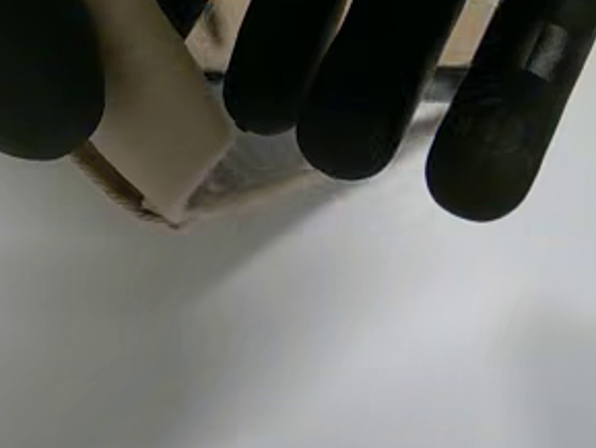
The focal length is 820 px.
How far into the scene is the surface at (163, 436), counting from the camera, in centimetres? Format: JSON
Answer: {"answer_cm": 24.7}
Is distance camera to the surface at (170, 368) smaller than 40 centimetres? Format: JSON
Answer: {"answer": true}
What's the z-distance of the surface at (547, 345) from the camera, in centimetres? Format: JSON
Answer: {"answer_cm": 37.7}
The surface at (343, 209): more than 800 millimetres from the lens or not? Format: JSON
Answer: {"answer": false}
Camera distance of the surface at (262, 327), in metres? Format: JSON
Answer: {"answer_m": 0.286}
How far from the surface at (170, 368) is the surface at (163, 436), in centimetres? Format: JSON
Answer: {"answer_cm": 2.2}
